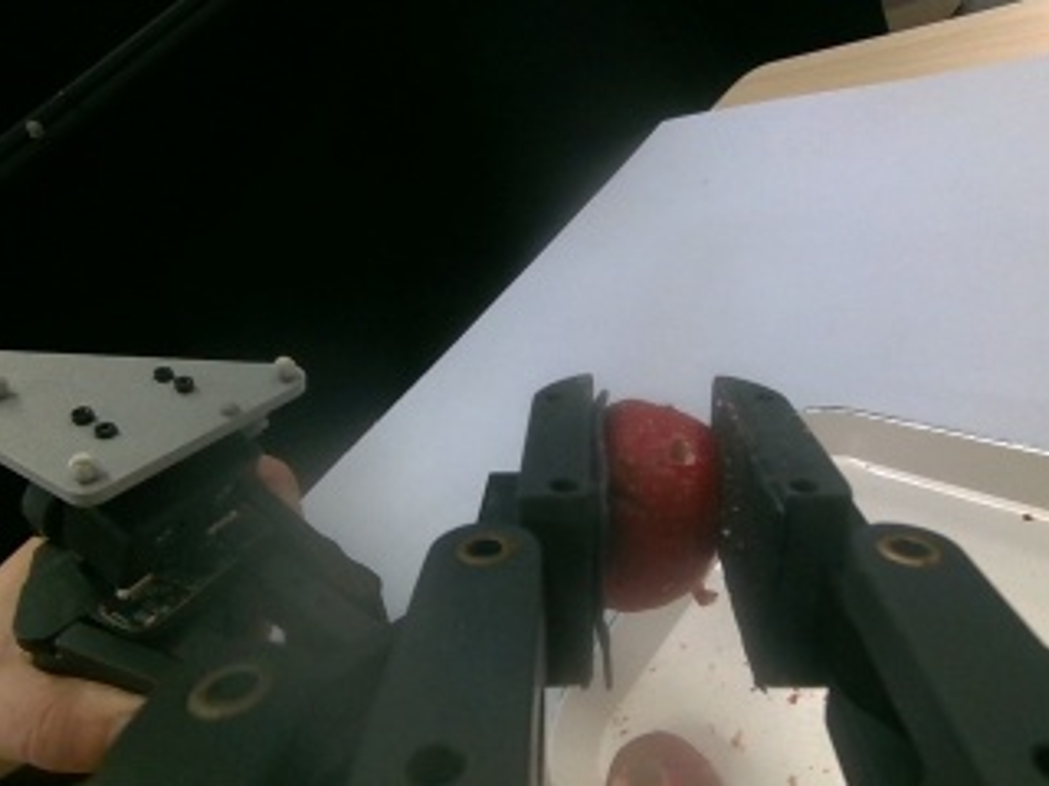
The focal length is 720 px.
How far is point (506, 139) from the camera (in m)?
1.030
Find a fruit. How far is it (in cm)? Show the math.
Pixel: (660, 443)
Endpoints: (660, 605), (664, 408)
Size in pixels = sqrt((664 - 660)**2 + (605 - 408)**2) = 197 px
Actual size ~ 2.8 cm
Depth = focal length * actual size / size in pixels = 720 * 2.8 / 197 = 10.2 cm
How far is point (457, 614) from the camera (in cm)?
6.1
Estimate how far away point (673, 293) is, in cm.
38.9
